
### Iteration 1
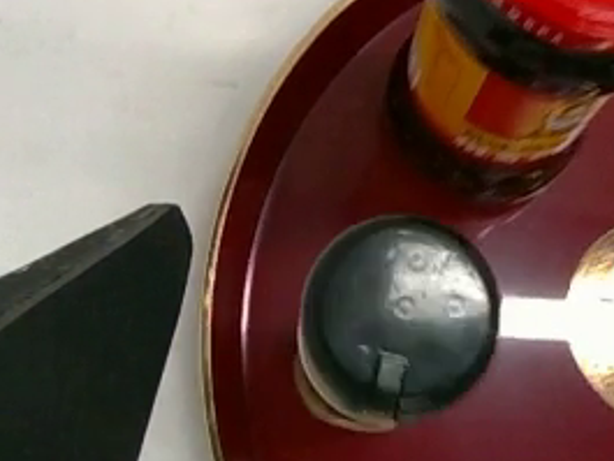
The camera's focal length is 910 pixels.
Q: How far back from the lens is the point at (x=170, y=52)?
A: 311mm

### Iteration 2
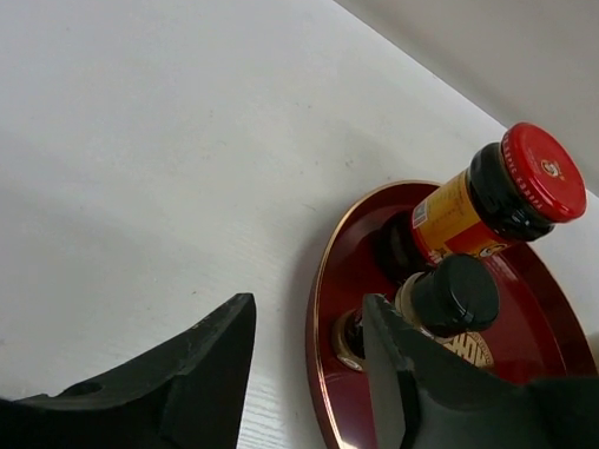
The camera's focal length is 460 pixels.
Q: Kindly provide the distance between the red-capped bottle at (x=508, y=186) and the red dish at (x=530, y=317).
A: 219mm
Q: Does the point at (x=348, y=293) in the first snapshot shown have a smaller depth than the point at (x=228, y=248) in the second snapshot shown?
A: yep

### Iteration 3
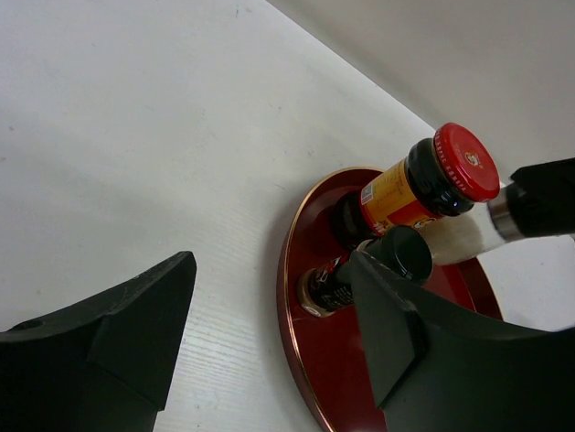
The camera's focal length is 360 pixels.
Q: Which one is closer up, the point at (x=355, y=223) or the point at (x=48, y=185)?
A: the point at (x=48, y=185)
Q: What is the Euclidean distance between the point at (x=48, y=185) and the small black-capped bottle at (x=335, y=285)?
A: 205mm

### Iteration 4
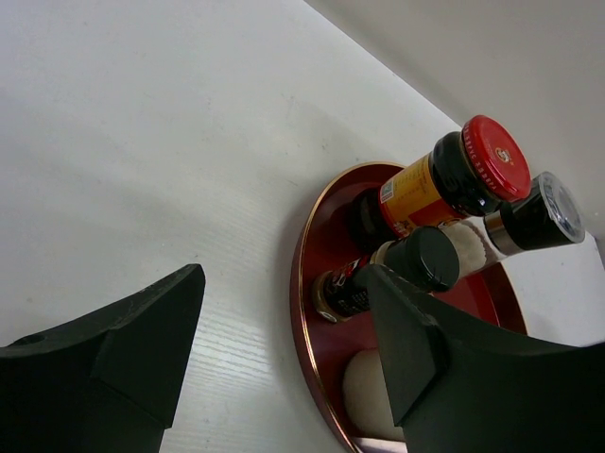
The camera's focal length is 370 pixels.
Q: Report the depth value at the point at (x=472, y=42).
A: 495mm
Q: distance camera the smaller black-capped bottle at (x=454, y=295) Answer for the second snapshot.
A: 214mm
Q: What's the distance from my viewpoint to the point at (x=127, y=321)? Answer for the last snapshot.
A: 87mm

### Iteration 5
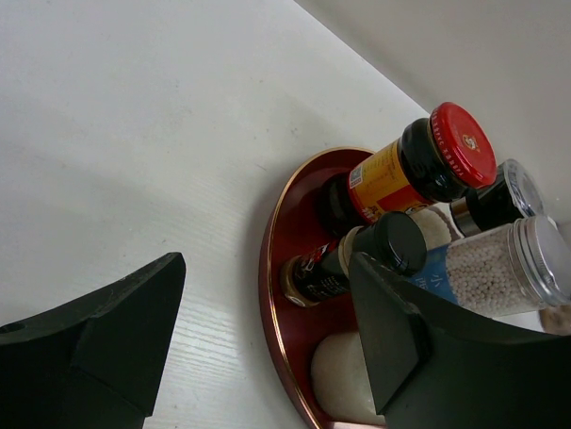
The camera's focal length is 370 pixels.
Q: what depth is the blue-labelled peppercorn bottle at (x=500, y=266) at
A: 235mm
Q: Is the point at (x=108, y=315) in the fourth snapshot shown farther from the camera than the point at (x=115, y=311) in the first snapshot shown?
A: nope
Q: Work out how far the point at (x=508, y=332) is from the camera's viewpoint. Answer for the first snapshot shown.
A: 290mm
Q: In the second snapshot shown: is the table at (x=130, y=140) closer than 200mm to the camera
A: nope
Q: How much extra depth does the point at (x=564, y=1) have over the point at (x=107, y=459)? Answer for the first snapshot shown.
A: 42mm
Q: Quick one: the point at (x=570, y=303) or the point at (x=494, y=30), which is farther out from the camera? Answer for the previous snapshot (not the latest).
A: the point at (x=570, y=303)
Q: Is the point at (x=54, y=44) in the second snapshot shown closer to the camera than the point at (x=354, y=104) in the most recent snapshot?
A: yep
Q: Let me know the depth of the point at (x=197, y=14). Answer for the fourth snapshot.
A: 336mm
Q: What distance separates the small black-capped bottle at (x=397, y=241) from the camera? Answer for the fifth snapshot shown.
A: 212mm
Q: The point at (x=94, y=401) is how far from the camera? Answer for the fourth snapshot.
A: 70mm
